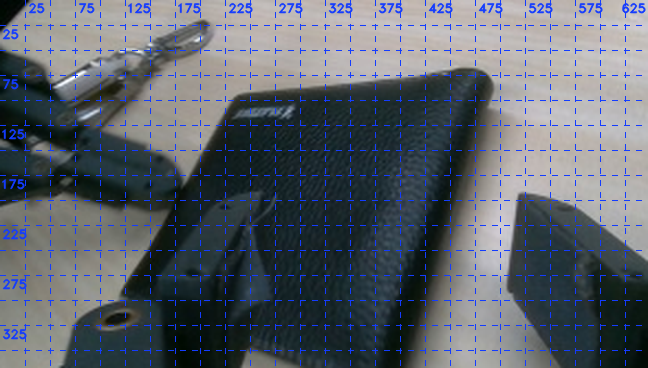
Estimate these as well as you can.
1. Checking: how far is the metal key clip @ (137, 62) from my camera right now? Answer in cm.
29.2 cm.
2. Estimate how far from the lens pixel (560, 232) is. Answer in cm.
7.9 cm.
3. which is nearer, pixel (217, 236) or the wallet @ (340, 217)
Pixel (217, 236).
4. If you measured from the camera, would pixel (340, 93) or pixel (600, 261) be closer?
Pixel (600, 261).
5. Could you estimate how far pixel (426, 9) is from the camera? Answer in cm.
19.8 cm.
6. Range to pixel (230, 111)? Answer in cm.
20.5 cm.
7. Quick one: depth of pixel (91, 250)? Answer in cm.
22.1 cm.
